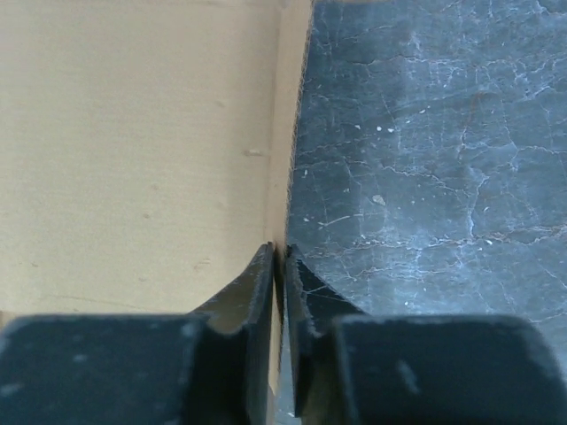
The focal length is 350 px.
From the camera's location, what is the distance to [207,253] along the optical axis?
0.221 metres

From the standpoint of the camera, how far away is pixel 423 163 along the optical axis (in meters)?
0.223

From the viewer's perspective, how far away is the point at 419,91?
0.711 ft

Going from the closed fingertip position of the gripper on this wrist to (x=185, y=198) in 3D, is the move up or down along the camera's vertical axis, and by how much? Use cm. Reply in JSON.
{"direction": "up", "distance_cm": 2.6}

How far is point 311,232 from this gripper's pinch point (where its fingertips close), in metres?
0.096

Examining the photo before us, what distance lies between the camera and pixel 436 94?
0.215 meters

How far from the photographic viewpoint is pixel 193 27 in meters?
0.195

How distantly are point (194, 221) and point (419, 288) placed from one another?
0.513 feet

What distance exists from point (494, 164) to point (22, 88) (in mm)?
302

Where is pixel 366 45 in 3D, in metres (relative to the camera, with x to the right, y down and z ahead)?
(0.053, -0.107, 0.219)

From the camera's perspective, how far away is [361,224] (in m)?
0.236

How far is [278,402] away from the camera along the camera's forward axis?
257mm

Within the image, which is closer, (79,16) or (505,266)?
(79,16)

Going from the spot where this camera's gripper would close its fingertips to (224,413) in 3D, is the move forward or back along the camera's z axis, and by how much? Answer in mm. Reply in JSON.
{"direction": "back", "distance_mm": 112}

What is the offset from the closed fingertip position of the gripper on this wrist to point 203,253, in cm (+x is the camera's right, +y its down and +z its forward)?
(-4.9, 0.9, 7.2)

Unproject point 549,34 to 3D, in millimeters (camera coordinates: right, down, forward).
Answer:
(155, -105, 200)

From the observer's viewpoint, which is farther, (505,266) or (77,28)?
(505,266)

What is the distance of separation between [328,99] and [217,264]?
12.9 cm

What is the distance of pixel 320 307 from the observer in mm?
81

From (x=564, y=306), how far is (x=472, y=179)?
0.333ft

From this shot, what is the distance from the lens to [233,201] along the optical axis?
0.215 metres

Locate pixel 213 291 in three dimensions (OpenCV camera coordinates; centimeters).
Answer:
(-4.6, 5.1, 22.5)

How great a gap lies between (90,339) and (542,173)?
25.5cm

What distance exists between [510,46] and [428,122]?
0.204ft
